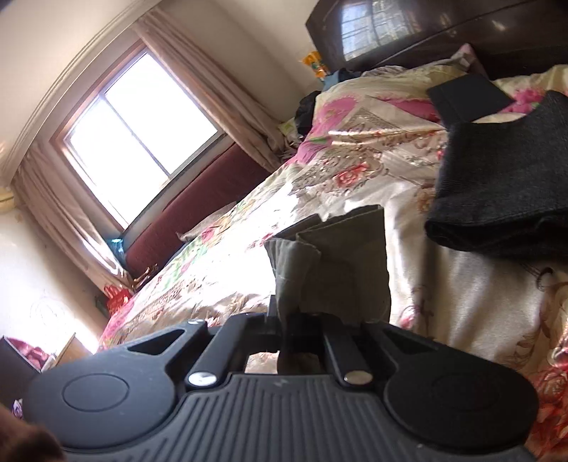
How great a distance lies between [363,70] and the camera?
3.260 ft

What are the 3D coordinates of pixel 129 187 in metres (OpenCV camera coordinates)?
(-1.531, -0.521, 2.320)

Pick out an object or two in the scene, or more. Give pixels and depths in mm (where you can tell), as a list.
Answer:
- headboard [426,32]
- folded black garment [503,185]: 185 mm
- bunched cloth [294,269]
- window [138,135]

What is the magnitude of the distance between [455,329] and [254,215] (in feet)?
2.486

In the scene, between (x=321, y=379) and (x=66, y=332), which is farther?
(x=66, y=332)

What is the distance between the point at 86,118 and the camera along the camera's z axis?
6.527 feet

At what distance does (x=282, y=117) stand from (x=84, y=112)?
208.0 cm

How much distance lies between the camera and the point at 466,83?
41.1cm

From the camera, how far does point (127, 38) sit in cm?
165.0

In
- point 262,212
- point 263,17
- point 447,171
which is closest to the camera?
point 447,171

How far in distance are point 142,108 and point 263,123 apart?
1.259m

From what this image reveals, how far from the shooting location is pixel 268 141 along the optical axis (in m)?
2.180

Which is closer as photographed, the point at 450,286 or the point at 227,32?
the point at 450,286

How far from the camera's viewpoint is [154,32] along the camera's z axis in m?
1.710

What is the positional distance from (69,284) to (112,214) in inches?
34.70

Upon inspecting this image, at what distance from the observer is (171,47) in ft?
5.887

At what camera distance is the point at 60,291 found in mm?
1858

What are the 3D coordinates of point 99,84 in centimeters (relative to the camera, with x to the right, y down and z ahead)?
(-178.8, -152.0, 180.0)
